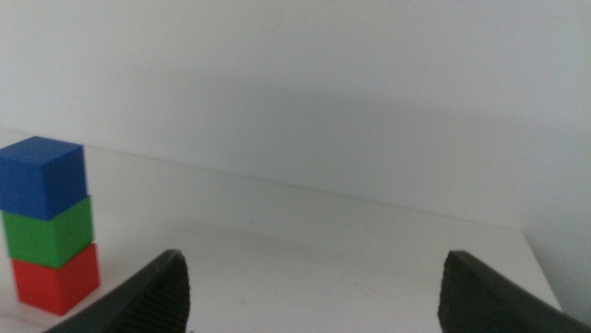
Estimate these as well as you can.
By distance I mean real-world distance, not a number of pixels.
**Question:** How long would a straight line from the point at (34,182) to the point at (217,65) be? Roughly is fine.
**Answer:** 36 cm or so.

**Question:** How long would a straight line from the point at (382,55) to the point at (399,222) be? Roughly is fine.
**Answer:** 24 cm or so.

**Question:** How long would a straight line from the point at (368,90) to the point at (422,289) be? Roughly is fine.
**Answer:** 28 cm or so.

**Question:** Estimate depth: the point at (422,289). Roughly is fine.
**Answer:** Depth: 48 cm.

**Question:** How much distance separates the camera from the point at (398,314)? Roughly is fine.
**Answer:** 43 cm, roughly.

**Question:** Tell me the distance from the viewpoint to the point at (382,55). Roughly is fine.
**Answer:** It's 58 cm away.

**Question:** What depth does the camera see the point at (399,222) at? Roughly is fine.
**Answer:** I'd estimate 62 cm.

